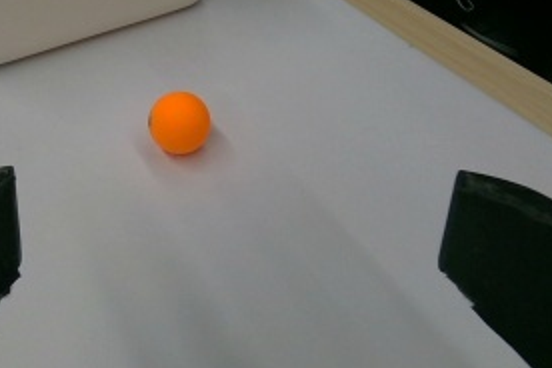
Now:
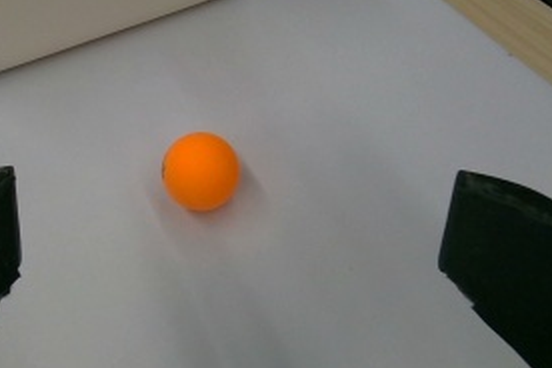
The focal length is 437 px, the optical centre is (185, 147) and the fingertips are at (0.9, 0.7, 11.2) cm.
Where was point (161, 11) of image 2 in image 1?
[138, 16]
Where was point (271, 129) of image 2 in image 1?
[232, 100]
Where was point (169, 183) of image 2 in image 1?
[154, 130]
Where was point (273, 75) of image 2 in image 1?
[231, 64]
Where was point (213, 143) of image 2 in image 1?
[190, 98]
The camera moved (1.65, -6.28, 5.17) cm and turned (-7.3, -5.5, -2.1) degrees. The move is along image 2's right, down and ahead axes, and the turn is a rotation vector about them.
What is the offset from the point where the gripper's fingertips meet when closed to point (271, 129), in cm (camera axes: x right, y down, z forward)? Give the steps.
Match in image 1: (232, 100)
Lens distortion: small
With the camera's turn undone = (232, 100) rotated by (7.3, 5.5, 2.1) degrees = (279, 44)
Disparity in y = 44 - 129 = -85 px
Pixels from centre = 44 - 147 = -103 px
Depth = (focal length * move down - pixels from centre * move ahead) / disparity = (437 * (-6.28) - (-103) * 5.17) / (-85) = (-2744.36 - (-532.51)) / (-85) = -2211.85 / (-85) = 26.0 cm
Right of the camera = (x - centre x) * depth / focal length = (271 - 185) * 26.0 / 437 = 5.1 cm
Down from the camera = (y - centre y) * depth / focal length = (129 - 147) * 26.0 / 437 = -1.1 cm
From the fingertips = (right, down, depth) - fingertips = (5.1, -1.1, 26.0) - (0.9, 0.7, 11.2) = (4.2, -1.8, 14.8) cm
Would the fingertips close on that exact spot? no
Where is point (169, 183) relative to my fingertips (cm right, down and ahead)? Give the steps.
Match in image 1: (154, 130)
Lens distortion: small
With the camera's turn undone = (154, 130) rotated by (7.3, 5.5, 2.1) degrees = (198, 73)
Disparity in y = 73 - 183 = -110 px
Pixels from centre = 73 - 147 = -74 px
Depth = (focal length * move down - pixels from centre * move ahead) / disparity = (437 * (-6.28) - (-74) * 5.17) / (-110) = (-2744.36 - (-382.58)) / (-110) = -2361.78 / (-110) = 21.5 cm
Right of the camera = (x - centre x) * depth / focal length = (169 - 185) * 21.5 / 437 = -0.8 cm
Down from the camera = (y - centre y) * depth / focal length = (183 - 147) * 21.5 / 437 = 1.8 cm
From the fingertips = (right, down, depth) - fingertips = (-0.8, 1.8, 21.5) - (0.9, 0.7, 11.2) = (-1.7, 1.1, 10.3) cm
Would the fingertips close on that exact spot? no
